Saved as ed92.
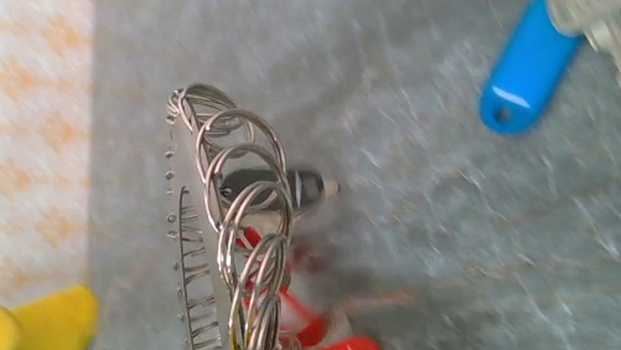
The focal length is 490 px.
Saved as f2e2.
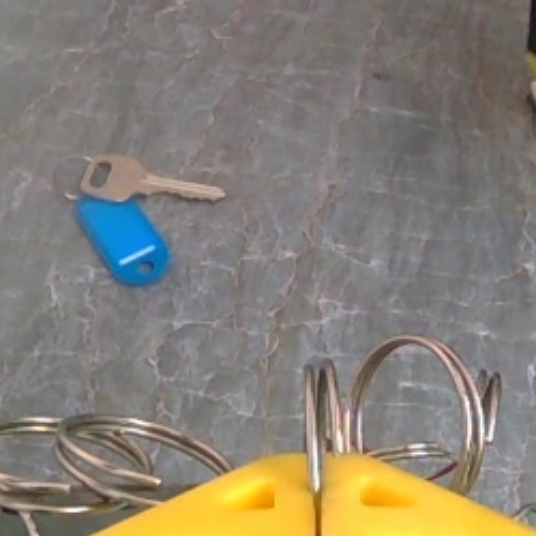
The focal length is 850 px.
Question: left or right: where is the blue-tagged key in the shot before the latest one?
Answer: Right.

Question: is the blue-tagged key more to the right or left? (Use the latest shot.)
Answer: Left.

